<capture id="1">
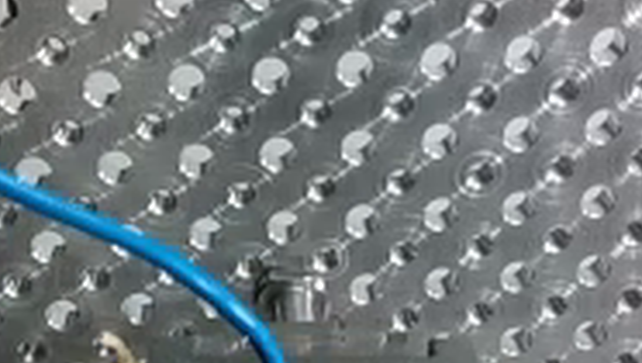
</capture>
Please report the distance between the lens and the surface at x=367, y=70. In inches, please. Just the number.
9.8
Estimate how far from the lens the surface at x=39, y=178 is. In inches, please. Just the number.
10.0
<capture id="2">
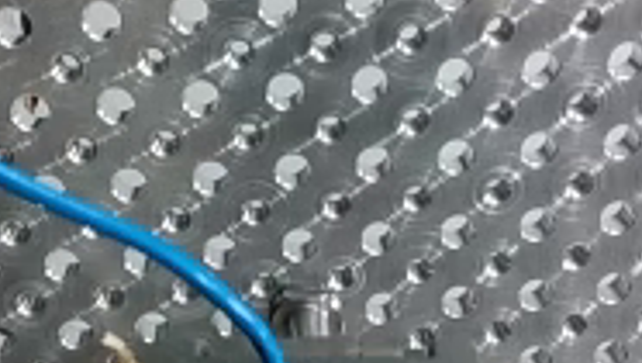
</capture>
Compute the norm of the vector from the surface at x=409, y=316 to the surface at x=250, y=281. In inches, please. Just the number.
1.7
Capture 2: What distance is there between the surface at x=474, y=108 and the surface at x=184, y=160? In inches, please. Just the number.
2.8
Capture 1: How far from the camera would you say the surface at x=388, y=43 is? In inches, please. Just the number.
9.7
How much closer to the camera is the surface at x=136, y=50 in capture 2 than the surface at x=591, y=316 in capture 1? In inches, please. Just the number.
1.5
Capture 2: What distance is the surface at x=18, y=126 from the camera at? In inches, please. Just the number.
9.6
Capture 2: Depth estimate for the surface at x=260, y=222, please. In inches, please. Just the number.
10.1
